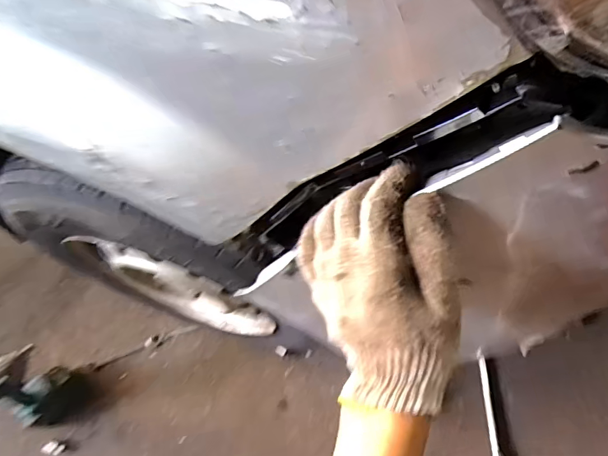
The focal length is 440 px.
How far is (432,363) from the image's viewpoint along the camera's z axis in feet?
0.83

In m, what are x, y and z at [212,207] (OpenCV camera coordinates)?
(-0.071, -0.016, 0.349)

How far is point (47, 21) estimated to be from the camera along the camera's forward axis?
0.27 meters

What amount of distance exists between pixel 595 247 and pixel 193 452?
3.455ft

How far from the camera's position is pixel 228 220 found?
0.36m

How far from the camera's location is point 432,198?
0.24 m

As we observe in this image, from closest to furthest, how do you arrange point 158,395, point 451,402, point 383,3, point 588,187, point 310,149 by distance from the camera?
1. point 383,3
2. point 588,187
3. point 310,149
4. point 451,402
5. point 158,395

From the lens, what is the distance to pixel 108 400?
1.13 metres

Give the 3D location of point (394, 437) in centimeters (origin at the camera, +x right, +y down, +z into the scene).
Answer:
(5.1, 11.8, 24.5)

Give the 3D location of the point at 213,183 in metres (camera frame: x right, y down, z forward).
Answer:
(-0.068, -0.034, 0.336)

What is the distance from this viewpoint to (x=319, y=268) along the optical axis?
28.4 centimetres

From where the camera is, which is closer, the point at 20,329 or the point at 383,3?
the point at 383,3

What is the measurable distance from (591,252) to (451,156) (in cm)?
10.8

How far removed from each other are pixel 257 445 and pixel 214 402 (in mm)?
148

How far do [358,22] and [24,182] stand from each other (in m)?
0.51

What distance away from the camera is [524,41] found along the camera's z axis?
0.20 m

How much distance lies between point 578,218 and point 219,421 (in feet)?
3.41

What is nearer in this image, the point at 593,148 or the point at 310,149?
the point at 593,148

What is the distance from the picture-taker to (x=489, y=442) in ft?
3.19

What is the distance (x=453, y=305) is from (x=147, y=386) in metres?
1.08

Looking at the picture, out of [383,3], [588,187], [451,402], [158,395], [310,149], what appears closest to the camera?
[383,3]

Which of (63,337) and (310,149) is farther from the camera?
(63,337)

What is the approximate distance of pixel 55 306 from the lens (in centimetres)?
122.1
